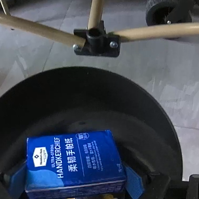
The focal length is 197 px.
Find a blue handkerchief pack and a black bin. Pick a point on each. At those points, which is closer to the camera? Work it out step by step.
Blue handkerchief pack: at (75, 164), depth ≈ 12.4 cm
Black bin: at (162, 122), depth ≈ 19.6 cm
Depths: 12.4 < 19.6
Closer to the camera: blue handkerchief pack
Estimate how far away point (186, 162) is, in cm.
42.6
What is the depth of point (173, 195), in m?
0.082
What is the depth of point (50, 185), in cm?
11.3
